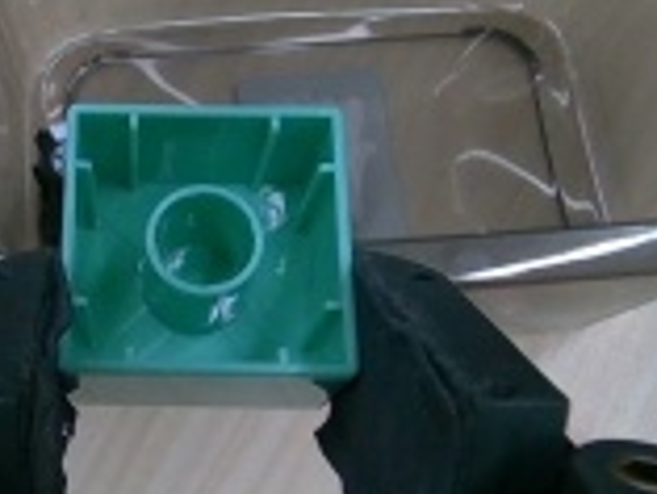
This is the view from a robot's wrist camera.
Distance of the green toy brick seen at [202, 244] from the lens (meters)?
I'd estimate 0.11 meters.

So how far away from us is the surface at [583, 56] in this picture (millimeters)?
Approximately 363 millimeters.

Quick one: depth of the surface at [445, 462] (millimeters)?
The camera is 80 millimeters from the surface at [445, 462].

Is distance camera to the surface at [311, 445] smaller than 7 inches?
No

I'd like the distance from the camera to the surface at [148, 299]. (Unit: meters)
About 0.11 meters from the camera.

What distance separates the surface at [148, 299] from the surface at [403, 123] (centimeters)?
It comes to 24 centimeters.

